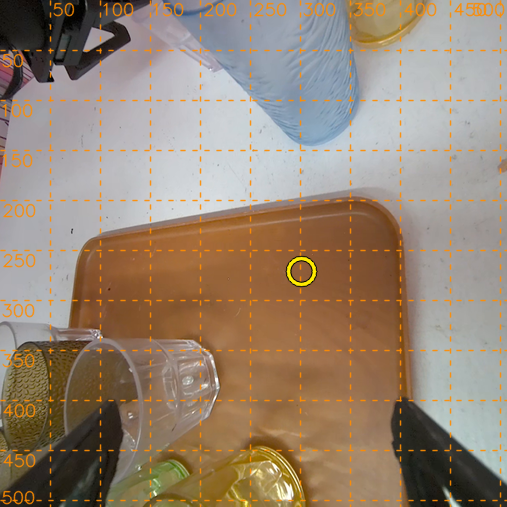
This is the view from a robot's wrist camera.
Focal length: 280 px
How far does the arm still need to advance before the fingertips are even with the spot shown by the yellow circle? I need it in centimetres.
13.3

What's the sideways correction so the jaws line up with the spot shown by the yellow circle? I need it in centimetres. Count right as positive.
4.1

